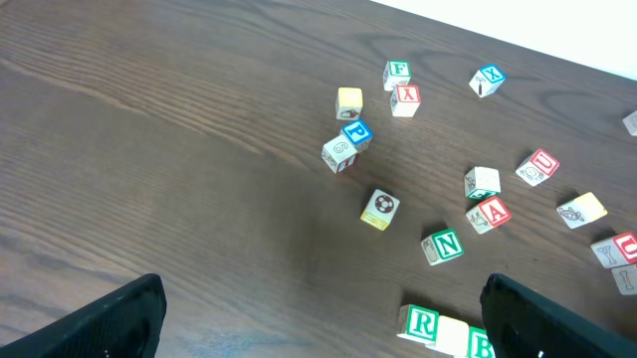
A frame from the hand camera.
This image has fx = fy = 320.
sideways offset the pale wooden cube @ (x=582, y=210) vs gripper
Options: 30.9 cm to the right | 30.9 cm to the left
30.9 cm to the right
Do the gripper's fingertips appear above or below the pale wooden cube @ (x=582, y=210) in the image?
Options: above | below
below
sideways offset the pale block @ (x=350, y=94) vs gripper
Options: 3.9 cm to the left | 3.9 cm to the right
3.9 cm to the right
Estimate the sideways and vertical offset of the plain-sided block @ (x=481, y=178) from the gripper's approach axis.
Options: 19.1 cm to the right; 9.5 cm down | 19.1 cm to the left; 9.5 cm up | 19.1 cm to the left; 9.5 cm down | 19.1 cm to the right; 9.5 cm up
19.1 cm to the right; 9.5 cm down
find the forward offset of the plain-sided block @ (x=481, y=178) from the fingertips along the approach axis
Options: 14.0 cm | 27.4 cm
27.4 cm
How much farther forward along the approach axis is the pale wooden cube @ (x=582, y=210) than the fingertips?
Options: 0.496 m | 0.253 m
0.253 m
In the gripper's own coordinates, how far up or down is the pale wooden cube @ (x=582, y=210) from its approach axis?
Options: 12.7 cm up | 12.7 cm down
12.7 cm down
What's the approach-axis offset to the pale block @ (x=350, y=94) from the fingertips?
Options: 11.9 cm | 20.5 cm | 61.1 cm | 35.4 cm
35.4 cm
